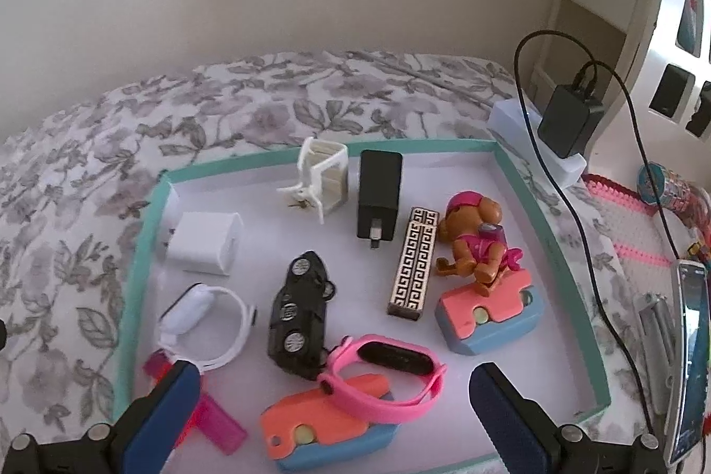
With the gripper at the image centre, which of its sides is more likely to bump the white watch, left or right?
(A) right
(B) left

(B) left

To stack the white clip on top of the white charger at pixel (204,241), which way across the picture must the white clip be moved, left or right?
(A) right
(B) left

(B) left

If I poke the right side of the black adapter, as seen in the image, does it move closer to the white clip?
(A) no
(B) yes

(B) yes

Which side of the frame, left or right, would you cut away to lose the white charger at pixel (204,241) while keeping the black charger at pixel (380,192)?
(A) right
(B) left

(B) left

When handing tools across in bottom-to-top image order, which of the black charger at pixel (380,192) or the white watch passes over first?
(A) the black charger
(B) the white watch

(B) the white watch

